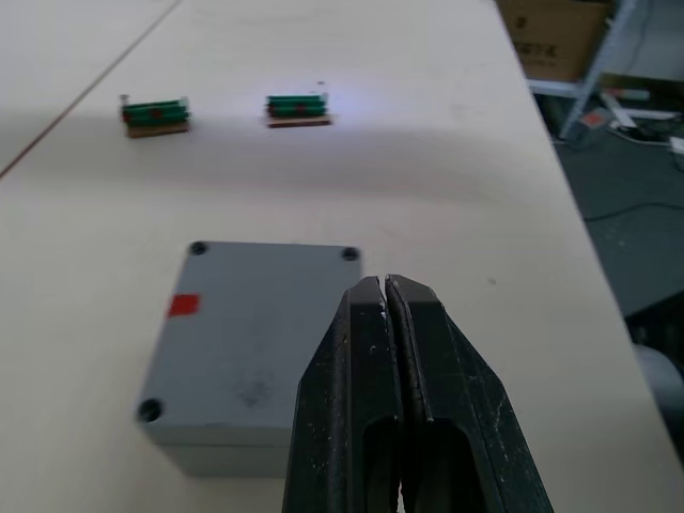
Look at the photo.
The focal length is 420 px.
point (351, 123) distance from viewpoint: 33.6 cm
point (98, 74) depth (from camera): 35.8 cm
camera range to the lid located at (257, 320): 14.9 cm
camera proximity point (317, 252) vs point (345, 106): Point (317, 252)
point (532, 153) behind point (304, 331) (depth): 18.2 cm
